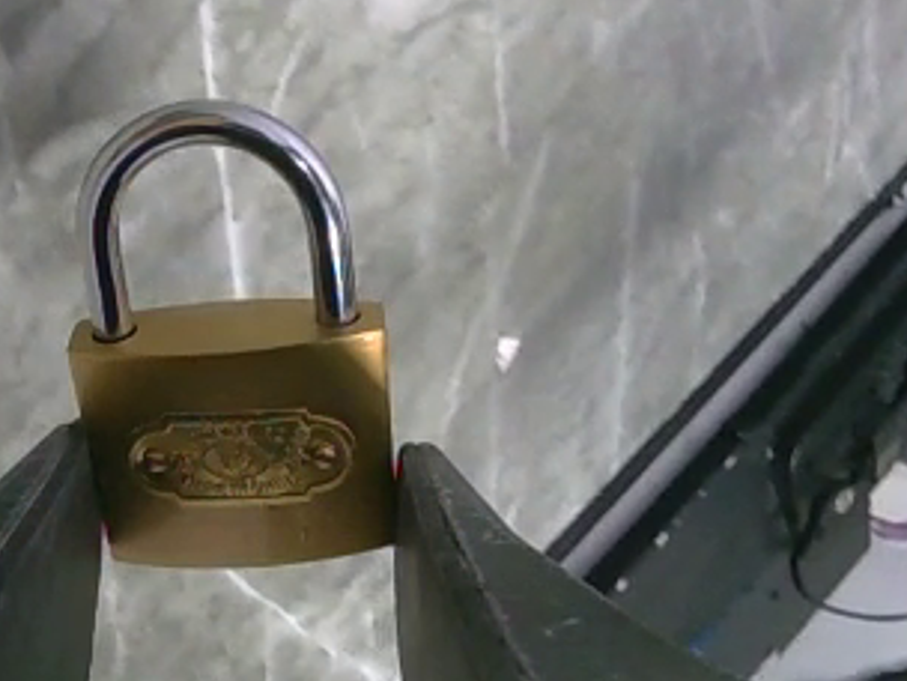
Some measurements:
Vertical direction in the photo, the brass padlock to the steel shackle: up.
Horizontal centring requires the brass padlock to move toward the right.
to get centred horizontally in the frame, the steel shackle needs to go right.
